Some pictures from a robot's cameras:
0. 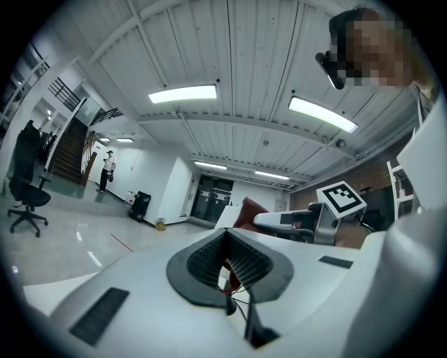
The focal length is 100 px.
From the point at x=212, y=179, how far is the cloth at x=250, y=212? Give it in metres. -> 5.24 m
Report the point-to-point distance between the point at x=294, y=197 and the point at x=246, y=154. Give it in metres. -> Looks like 3.28 m.
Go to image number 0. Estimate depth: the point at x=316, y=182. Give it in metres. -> It's 3.03 m away.
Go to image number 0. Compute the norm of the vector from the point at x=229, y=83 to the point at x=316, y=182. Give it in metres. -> They're about 3.99 m apart.
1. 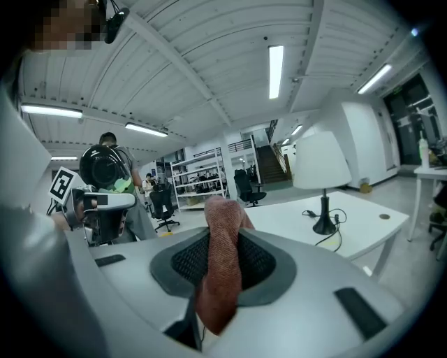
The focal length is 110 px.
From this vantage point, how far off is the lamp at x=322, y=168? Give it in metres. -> The depth is 0.25 m.
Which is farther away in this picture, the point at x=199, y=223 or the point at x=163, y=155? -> The point at x=163, y=155 is further.
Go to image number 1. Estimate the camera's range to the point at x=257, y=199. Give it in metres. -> Maybe 2.35 m.
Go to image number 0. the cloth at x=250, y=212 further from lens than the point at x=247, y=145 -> no
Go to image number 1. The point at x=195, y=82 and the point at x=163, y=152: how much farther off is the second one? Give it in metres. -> About 3.06 m further away.
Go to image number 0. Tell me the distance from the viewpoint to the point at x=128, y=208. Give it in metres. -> 2.53 m, roughly.
